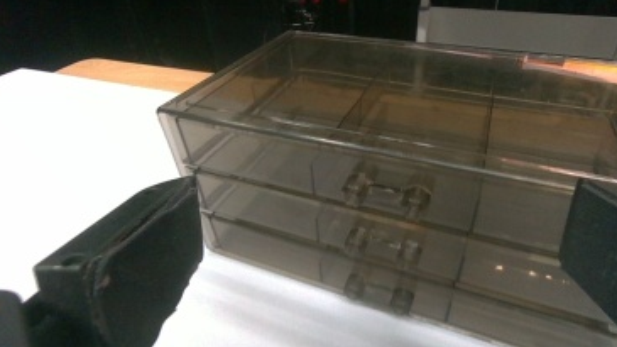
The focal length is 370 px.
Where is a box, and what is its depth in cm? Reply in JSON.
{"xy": [389, 158], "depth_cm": 14.5}
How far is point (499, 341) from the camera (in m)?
0.183
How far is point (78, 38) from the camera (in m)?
1.173
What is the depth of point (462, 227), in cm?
15.3
